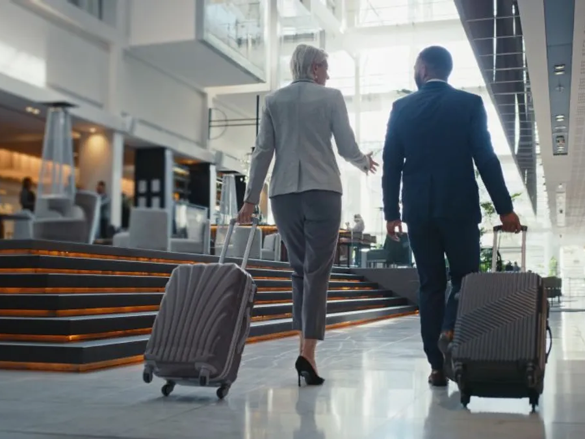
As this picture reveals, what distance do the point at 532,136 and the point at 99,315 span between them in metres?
9.08

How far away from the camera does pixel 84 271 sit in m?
4.99

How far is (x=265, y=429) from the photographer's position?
2.06 metres

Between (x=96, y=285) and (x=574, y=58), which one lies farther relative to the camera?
(x=574, y=58)

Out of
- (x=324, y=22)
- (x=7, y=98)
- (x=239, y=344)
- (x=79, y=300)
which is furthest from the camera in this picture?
(x=324, y=22)

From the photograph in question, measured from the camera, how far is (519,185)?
2317 cm

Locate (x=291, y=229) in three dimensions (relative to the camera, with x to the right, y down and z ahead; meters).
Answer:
(0.00, 0.04, 3.12)

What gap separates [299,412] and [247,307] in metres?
0.55

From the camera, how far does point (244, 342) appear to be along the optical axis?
280cm

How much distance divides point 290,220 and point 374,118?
23333 millimetres

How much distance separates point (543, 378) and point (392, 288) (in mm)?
10605

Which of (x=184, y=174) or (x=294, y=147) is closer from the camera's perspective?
(x=294, y=147)

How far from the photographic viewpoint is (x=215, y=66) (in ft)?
55.5

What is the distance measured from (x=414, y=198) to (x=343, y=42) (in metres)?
22.9

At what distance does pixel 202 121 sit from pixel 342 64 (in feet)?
26.9

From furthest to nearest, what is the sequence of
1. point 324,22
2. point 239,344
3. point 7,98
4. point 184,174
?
point 324,22
point 184,174
point 7,98
point 239,344

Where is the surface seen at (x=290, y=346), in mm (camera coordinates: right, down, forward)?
(-11, 898, 5167)

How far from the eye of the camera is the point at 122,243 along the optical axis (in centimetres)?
961

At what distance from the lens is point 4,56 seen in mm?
12518

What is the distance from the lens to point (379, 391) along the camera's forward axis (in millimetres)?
2813

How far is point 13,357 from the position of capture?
12.4 ft

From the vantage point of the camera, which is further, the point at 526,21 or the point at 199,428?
the point at 526,21

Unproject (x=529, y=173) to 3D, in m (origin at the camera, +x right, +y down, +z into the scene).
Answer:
(5.07, -0.97, 15.46)
